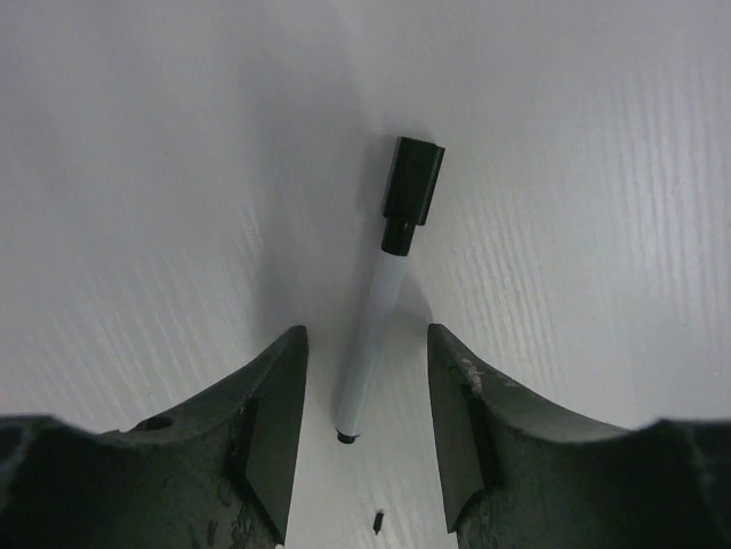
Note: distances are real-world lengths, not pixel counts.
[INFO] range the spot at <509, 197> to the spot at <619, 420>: 9.8 cm.
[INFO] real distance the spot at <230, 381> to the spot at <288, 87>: 8.2 cm.
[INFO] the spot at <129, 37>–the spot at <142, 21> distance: 0.6 cm.
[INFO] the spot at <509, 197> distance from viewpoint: 13.8 cm.
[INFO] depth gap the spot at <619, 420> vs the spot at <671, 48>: 4.0 cm.
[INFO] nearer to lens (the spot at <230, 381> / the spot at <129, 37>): The spot at <230, 381>.
